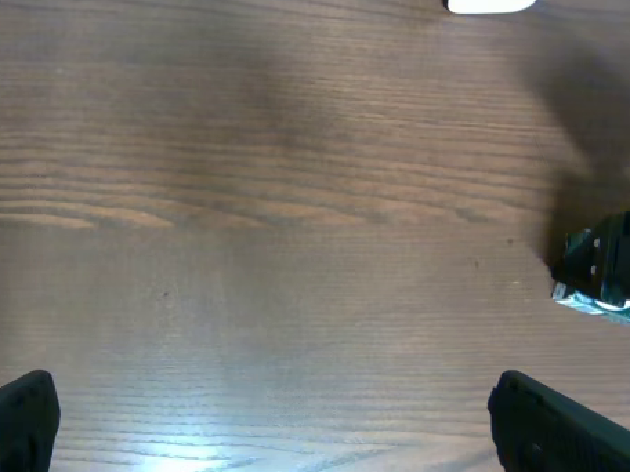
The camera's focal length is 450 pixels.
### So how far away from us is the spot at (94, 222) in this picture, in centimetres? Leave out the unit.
34.9

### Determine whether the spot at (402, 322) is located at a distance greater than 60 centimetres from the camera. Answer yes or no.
no

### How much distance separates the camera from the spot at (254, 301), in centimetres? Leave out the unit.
36.1

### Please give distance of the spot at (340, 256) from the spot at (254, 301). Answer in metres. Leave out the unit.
0.081

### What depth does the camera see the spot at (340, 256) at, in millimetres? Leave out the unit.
381

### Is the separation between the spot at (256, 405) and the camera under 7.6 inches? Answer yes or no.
no

